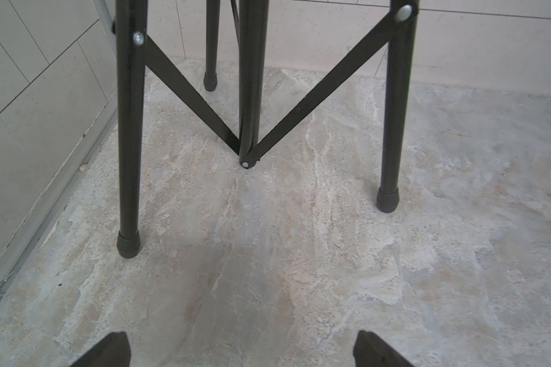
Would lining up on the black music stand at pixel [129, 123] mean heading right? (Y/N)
N
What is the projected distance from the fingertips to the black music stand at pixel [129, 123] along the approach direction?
8.5cm
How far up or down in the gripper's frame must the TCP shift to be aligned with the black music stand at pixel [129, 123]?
up by 5.9cm
